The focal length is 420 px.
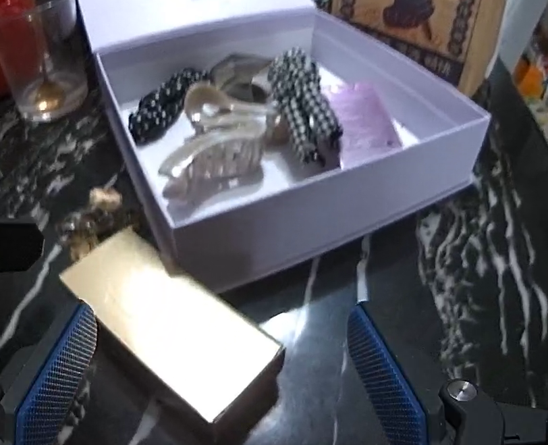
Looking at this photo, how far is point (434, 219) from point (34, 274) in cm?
25.6

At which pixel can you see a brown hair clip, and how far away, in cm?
[92,221], 21.3 cm

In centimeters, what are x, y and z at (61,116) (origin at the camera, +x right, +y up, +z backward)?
(-19.4, 9.7, -33.8)

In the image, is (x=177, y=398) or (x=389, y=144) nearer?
(x=177, y=398)

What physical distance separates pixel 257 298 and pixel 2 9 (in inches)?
13.47

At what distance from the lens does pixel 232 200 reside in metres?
0.263

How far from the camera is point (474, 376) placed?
0.187 meters

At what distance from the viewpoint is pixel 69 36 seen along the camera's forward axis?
0.295 metres

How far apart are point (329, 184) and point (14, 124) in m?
0.310

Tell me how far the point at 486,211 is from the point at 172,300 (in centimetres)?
22.2

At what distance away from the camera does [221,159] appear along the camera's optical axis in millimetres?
256

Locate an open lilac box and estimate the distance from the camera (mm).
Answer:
[406,191], 244 mm

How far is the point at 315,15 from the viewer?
376 mm

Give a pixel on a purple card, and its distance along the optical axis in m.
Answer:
(362,130), 0.269 m

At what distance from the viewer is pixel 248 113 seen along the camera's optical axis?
277 millimetres

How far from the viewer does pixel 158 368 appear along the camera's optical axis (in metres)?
0.150

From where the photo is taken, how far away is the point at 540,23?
1755 millimetres

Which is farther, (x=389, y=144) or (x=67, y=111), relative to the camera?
(x=67, y=111)

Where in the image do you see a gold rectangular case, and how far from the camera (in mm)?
(177, 339), 159 mm

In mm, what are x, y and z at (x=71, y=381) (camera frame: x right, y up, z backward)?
(-52, -43, -95)

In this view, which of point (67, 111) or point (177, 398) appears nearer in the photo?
point (177, 398)
